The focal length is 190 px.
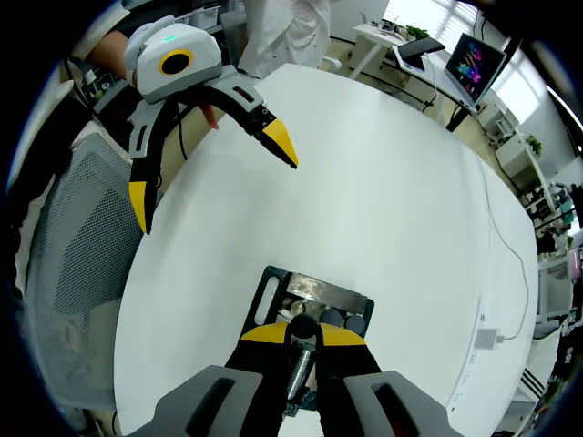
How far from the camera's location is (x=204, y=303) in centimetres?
19.1

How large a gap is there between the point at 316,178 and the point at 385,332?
0.736 ft

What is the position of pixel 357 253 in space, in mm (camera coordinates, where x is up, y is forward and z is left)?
(-28, 231, -71)

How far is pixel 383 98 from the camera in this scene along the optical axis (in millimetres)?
370

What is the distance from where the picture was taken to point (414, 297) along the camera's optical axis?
22.0 cm

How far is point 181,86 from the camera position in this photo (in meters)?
0.114

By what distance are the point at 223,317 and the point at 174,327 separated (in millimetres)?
69

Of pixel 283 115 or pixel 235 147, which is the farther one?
pixel 283 115

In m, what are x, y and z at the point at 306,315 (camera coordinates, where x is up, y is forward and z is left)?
(-0.056, 0.119, -0.005)

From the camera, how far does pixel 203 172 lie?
245 mm

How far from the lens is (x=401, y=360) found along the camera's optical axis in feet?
0.621

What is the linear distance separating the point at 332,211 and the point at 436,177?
0.806 feet

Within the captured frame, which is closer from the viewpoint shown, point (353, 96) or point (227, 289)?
point (227, 289)

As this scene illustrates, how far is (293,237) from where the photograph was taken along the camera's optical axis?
229 mm

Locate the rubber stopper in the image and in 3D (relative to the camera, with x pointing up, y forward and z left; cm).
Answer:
(304, 326), at (-6.2, 11.5, -0.3)

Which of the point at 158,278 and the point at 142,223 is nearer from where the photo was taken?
the point at 142,223

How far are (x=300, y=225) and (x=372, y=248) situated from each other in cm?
9.7

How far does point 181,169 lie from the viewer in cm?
24.3
